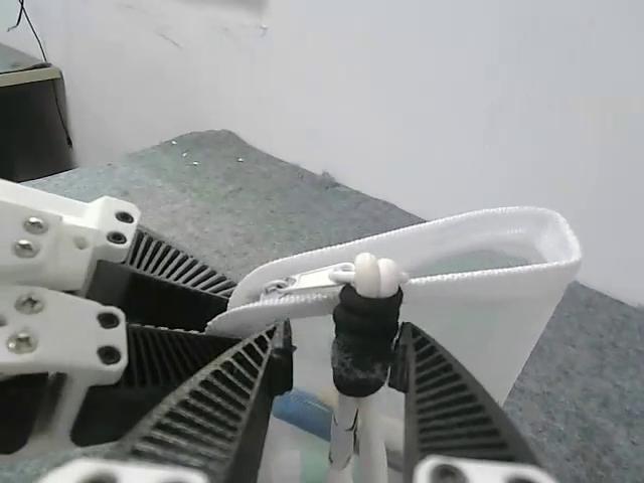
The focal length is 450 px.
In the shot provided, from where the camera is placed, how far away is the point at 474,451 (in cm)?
8.0

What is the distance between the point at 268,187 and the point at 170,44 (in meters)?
0.414

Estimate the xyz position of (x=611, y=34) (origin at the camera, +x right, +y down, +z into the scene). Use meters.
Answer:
(0.253, -0.187, 0.409)

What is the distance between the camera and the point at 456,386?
97 mm

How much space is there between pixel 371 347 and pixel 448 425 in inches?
1.69

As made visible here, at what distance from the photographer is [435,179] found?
21.73 inches

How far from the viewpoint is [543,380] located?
14.39 inches

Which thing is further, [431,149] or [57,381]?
[431,149]

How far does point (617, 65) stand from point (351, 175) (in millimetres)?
324

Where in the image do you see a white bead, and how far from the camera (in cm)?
(371, 273), 12.6 cm

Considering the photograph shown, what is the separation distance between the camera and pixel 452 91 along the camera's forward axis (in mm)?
519

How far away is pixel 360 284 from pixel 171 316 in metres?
0.072

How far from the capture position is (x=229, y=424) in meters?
0.092

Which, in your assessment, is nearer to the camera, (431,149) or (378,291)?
(378,291)

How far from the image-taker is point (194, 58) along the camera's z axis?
78.2 centimetres

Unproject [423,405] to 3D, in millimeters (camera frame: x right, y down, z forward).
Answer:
(19, 33, 92)

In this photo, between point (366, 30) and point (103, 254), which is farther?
point (366, 30)

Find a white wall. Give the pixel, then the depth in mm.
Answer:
[403,91], 556 mm

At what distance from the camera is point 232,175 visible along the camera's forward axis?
599 mm
